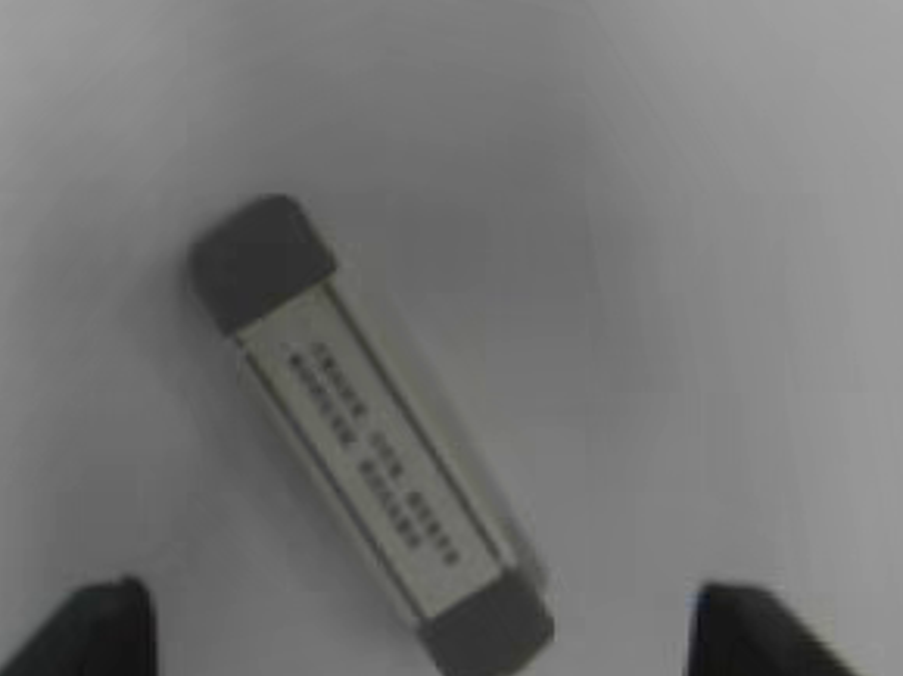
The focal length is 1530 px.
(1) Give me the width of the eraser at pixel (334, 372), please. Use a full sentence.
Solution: From the image, the width of the eraser at pixel (334, 372) is estimated at 1.8 cm.
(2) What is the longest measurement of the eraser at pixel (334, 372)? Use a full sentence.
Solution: The longest side of the eraser at pixel (334, 372) is approximately 6.8 cm.
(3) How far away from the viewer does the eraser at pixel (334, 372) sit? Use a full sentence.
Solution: The distance between the lens and the eraser at pixel (334, 372) is 18.2 cm.
